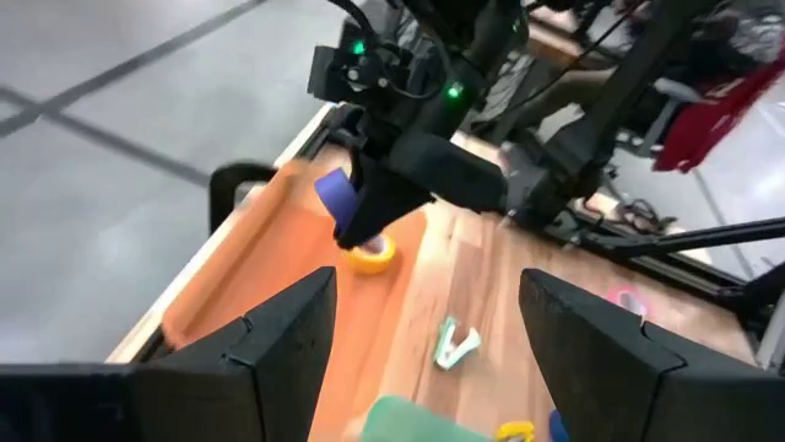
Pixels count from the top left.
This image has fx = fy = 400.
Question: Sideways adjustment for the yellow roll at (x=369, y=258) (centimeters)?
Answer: 4.2 cm left.

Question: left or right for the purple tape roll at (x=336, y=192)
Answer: Left.

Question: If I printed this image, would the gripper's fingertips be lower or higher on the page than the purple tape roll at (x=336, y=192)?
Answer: Lower.

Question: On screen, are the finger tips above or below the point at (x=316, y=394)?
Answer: Above.

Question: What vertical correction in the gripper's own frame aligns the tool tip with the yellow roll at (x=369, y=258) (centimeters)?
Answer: 14.5 cm down.

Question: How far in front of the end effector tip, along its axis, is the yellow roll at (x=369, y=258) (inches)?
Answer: 13.3 in.

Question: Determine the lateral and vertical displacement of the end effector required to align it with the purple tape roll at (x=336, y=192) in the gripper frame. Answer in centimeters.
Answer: 5.5 cm left / 2.4 cm down.

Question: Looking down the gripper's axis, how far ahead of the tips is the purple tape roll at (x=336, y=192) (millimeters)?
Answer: 192 mm.

